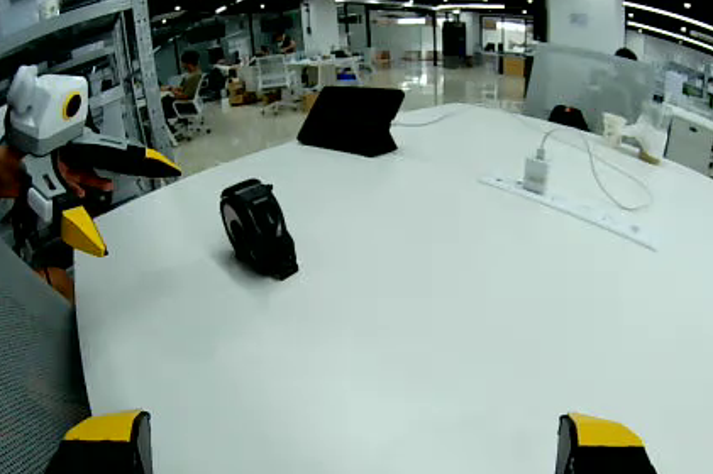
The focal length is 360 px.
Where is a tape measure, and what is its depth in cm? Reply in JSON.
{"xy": [261, 229], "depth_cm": 33.7}
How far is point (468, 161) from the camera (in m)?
0.617
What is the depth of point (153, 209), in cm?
54.3
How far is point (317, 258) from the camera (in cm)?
38.4
